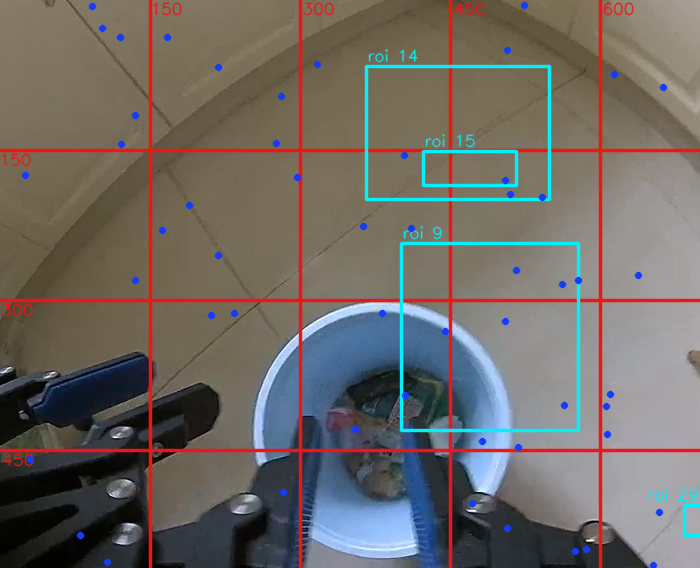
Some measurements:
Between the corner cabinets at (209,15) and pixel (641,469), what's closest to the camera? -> Pixel (641,469).
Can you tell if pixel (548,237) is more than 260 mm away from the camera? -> Yes.
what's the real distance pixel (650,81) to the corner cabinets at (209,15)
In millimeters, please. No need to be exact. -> 941 mm.
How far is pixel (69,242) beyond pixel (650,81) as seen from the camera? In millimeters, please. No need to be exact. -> 228 mm.
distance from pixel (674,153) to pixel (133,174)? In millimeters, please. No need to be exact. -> 1229 mm.
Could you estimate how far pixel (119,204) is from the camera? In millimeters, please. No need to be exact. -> 853 mm.
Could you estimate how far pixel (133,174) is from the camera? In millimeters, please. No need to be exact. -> 820 mm.
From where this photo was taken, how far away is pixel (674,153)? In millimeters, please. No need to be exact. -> 606 mm.
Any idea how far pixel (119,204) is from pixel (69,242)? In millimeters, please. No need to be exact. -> 166 mm.
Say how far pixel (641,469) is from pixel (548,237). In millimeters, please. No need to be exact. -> 421 mm.
